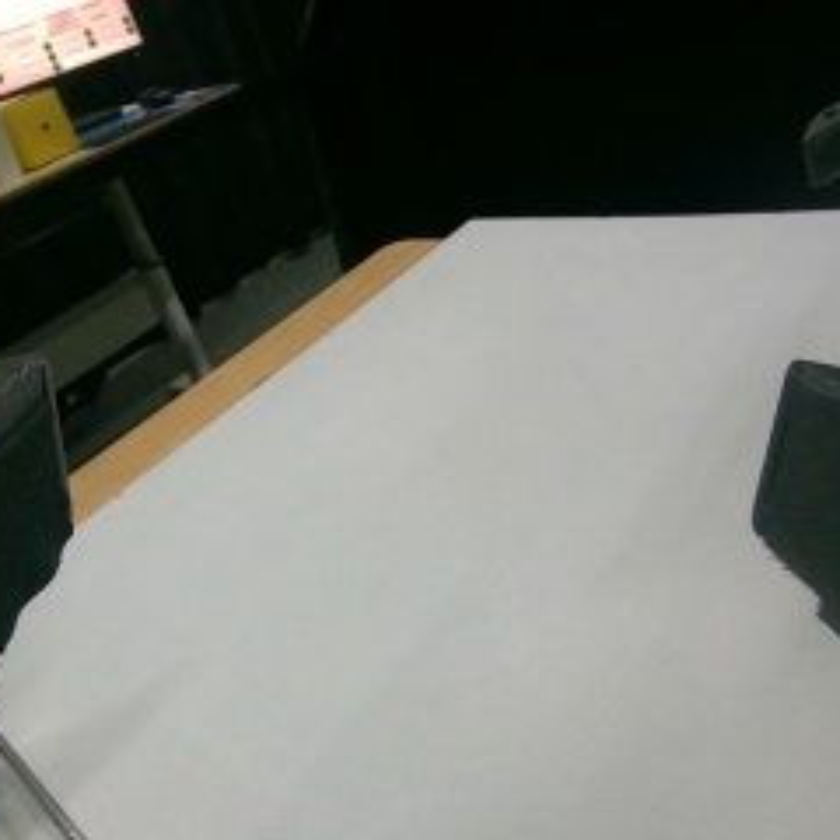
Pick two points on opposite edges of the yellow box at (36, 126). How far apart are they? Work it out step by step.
True size ≈ 10.0 cm
Edges: (12, 138), (66, 112)
Size in the image = √((66 - 12)² + (138 - 112)²) = 60 px
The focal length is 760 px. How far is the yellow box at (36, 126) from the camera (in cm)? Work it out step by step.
Distance = focal length · true size / size in the image = 760 · 10.0 / 60 = 126.7 cm
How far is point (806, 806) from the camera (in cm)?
21.2
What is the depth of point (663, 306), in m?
0.462
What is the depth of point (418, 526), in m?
0.361
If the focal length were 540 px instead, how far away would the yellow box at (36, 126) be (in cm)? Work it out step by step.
Distance = focal length · true size / size in the image = 540 · 10.0 / 60 = 90.0 cm
